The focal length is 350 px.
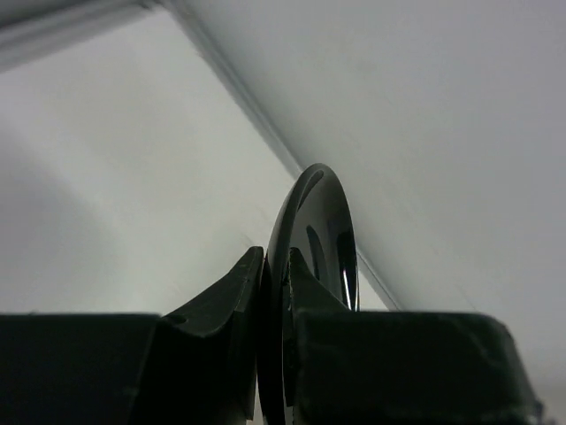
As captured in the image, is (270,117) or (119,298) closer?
(119,298)

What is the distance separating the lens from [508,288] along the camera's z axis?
639 millimetres

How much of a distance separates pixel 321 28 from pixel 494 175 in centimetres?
34.7

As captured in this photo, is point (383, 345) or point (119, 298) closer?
point (383, 345)

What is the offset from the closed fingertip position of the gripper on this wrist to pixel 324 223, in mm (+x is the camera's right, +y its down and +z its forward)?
(32, -12, 75)

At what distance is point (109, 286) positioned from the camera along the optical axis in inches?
15.61

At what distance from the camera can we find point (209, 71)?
548mm

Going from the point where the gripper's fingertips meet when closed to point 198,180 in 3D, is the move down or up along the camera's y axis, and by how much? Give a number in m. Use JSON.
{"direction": "up", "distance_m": 0.069}

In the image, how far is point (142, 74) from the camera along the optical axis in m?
0.47

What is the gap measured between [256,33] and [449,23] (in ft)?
0.97

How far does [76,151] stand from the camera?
402 millimetres

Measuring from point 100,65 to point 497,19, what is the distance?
49.7 cm

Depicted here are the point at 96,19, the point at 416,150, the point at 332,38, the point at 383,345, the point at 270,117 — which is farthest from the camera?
the point at 270,117

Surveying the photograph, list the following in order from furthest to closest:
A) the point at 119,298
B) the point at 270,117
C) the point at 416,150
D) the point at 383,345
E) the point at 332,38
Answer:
the point at 270,117
the point at 416,150
the point at 332,38
the point at 119,298
the point at 383,345

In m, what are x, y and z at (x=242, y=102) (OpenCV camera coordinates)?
(-0.070, -0.193, 0.580)

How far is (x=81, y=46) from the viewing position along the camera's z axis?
1.417 ft

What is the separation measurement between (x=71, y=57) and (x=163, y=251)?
0.27 metres

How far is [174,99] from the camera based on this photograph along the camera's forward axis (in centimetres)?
49.8

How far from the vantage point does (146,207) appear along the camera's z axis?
0.44 metres

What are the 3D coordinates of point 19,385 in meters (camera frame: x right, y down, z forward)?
(-0.023, 0.015, 0.030)

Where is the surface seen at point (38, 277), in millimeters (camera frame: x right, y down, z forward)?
(-257, 63, 356)

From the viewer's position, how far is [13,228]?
1.152ft

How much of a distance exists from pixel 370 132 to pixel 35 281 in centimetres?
51.1

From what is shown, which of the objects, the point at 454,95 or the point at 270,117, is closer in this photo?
the point at 454,95

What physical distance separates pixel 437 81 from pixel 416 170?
15.2 cm

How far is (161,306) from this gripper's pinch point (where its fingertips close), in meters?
0.33

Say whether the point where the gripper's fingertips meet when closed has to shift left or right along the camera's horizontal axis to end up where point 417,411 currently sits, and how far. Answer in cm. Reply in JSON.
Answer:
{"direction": "right", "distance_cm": 1.7}
